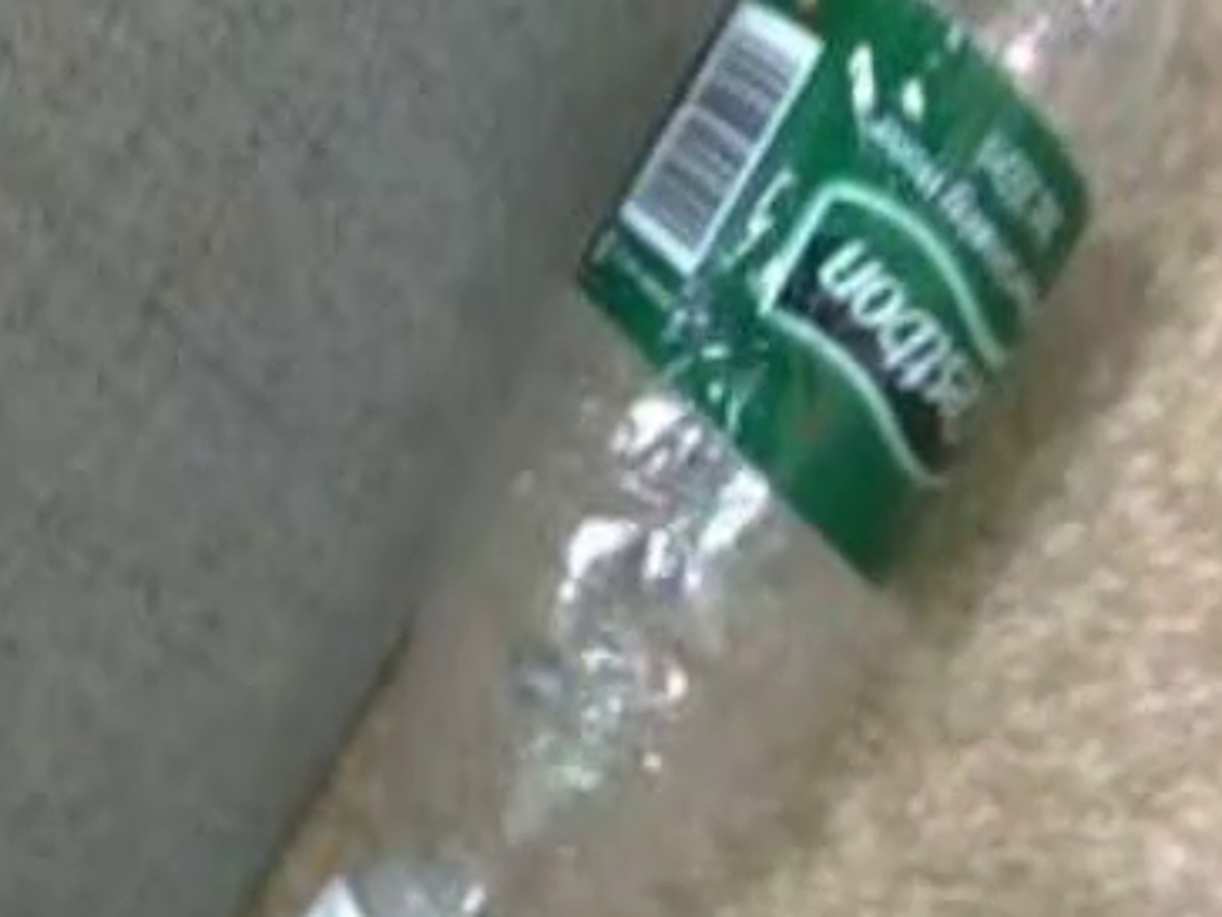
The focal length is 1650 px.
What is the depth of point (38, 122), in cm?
21.2
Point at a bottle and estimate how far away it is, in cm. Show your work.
Position in the image: (898, 139)
Edge pixels: (527, 363), (900, 549)
Apparent span = sqrt((900 - 527)**2 + (549 - 363)**2) = 417 px
Real span ~ 5.8 cm
Distance = focal length * real span / apparent span = 1650 * 5.8 / 417 = 22.9 cm
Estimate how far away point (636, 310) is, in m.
0.236
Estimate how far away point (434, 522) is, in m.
0.297
